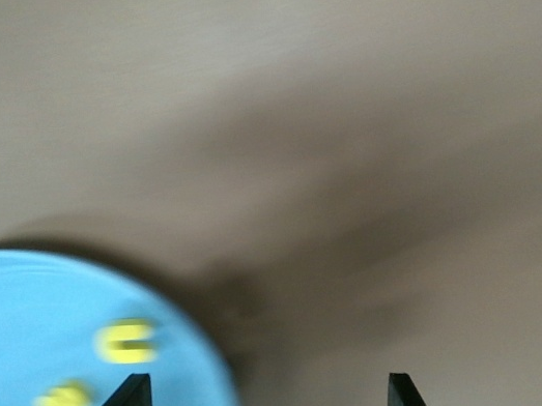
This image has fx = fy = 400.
Estimate the straight-line distance from the gripper tips to the blue plate at (59, 326). I need it in cm. Roughly is fine. Leave out the unit.
12
